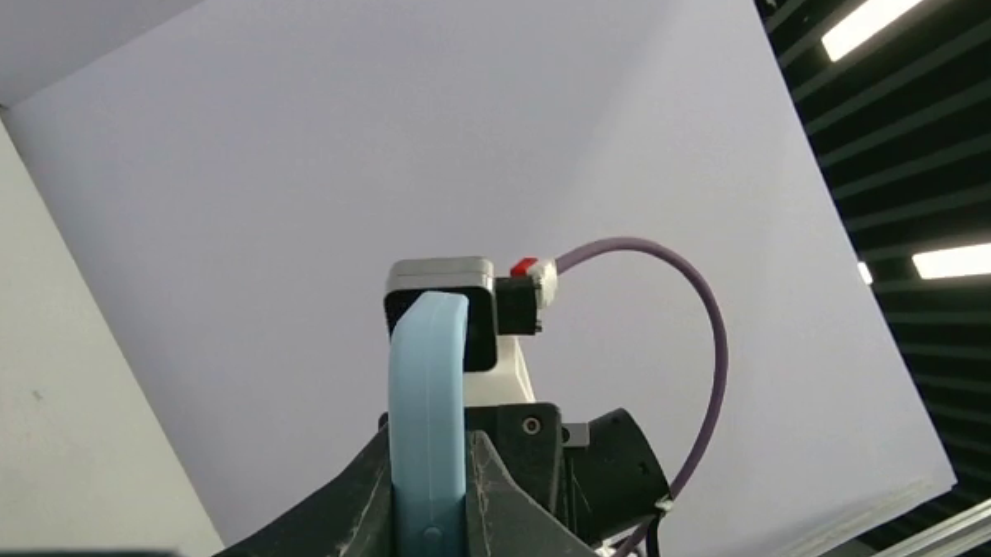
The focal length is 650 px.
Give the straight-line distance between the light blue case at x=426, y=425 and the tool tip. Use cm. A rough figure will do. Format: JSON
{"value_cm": 5}

